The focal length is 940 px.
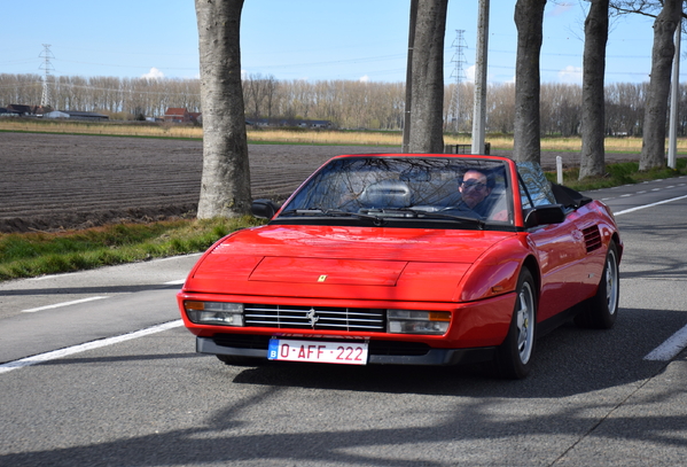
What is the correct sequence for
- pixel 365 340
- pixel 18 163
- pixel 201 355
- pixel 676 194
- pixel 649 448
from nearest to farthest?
pixel 649 448, pixel 365 340, pixel 201 355, pixel 676 194, pixel 18 163

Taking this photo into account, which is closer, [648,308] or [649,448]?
[649,448]

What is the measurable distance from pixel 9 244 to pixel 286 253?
8.24 m

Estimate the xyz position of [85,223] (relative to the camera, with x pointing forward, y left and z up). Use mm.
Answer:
(17313, 4761, 190)

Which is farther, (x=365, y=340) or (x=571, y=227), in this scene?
(x=571, y=227)

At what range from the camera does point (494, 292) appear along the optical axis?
5.16 m

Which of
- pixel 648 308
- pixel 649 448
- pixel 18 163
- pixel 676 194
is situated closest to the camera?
pixel 649 448

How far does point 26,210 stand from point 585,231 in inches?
571

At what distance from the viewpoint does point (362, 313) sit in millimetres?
4987

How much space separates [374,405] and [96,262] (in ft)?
24.1

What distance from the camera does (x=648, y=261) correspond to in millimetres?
11853

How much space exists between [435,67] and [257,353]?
17.0 meters

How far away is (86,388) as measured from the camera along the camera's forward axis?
5.31 metres

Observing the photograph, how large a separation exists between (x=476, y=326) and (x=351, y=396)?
2.56 ft

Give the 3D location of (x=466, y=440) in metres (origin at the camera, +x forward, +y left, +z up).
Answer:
(4.30, -0.56, -0.94)

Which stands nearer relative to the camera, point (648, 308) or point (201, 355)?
point (201, 355)

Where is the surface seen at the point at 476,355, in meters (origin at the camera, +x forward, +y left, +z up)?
(5.17, -0.73, -0.67)

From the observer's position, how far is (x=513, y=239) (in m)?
5.68

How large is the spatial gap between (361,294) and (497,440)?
1101mm

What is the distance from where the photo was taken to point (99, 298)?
8.89 meters

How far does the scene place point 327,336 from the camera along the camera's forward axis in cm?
506

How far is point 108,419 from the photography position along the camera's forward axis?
4.64m

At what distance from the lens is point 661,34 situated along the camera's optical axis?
132 feet
